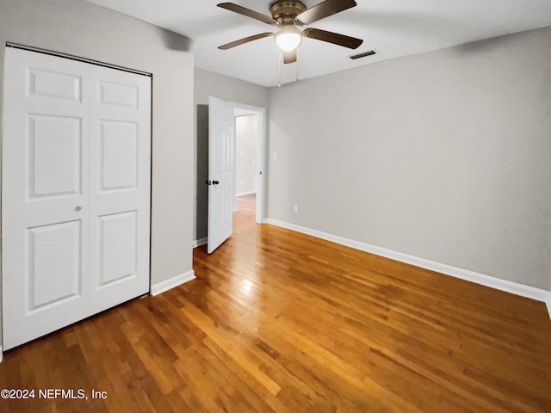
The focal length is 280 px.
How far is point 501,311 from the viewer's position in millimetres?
2438

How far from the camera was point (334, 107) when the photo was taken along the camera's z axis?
13.2 feet

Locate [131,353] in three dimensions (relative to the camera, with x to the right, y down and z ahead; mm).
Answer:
(-952, 969, 1823)

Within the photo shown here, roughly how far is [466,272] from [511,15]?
2406mm

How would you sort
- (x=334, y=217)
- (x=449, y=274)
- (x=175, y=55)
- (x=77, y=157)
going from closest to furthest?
(x=77, y=157) < (x=175, y=55) < (x=449, y=274) < (x=334, y=217)

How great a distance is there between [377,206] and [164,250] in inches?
106

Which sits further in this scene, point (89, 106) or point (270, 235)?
point (270, 235)

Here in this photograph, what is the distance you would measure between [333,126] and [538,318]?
3063mm

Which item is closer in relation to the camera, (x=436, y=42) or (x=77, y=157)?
(x=77, y=157)

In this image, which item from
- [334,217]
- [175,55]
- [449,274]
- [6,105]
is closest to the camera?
[6,105]

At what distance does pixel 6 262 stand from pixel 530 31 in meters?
4.55

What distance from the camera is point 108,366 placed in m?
1.71

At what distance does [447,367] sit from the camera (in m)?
1.76

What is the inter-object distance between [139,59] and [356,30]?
76.3 inches

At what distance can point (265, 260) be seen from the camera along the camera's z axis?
136 inches

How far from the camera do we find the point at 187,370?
1689 millimetres

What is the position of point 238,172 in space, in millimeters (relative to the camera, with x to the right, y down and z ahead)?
(-1143, -1038, 8430)

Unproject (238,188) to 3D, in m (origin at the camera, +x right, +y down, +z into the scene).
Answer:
(-1.12, -0.53, 8.26)

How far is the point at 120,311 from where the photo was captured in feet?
7.54

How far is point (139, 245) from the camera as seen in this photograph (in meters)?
2.45

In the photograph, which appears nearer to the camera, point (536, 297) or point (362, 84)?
point (536, 297)

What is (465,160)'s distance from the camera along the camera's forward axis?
294 centimetres

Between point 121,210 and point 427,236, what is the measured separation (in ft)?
10.7
